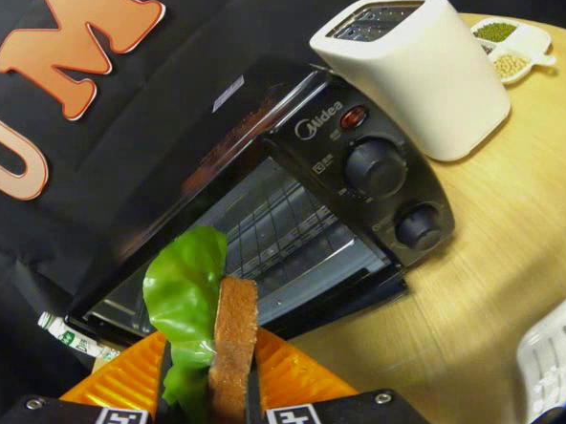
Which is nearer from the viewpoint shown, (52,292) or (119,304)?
(119,304)

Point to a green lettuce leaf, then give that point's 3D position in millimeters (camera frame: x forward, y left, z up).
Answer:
(184,293), at (118, 38, -38)

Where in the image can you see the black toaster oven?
(310, 207)

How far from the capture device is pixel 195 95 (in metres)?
0.552

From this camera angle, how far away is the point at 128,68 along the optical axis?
1.609 ft

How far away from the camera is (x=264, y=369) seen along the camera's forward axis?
0.104 m

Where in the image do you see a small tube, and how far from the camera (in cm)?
(71, 336), 40.1 cm

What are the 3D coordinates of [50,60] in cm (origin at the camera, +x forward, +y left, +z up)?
(43.4, 45.2, 36.3)

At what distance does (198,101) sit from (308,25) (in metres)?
0.281

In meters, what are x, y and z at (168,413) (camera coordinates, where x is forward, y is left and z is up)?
(0.073, 0.030, -0.073)

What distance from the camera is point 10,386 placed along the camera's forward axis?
1.579 feet

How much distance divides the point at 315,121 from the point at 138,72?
0.517 meters

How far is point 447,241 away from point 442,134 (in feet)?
0.357

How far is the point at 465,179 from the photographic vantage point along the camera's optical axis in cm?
27.1

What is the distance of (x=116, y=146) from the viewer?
23.37 inches

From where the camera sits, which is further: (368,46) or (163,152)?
(163,152)

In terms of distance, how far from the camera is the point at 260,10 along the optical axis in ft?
1.524

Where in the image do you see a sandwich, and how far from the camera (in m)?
[233, 346], 0.107 m

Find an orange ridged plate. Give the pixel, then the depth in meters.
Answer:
[295,379], 0.097 meters

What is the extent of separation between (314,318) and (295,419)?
21.5 cm

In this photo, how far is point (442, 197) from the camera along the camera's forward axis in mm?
199

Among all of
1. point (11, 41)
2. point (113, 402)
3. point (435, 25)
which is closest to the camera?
point (113, 402)

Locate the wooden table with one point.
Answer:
(539,245)
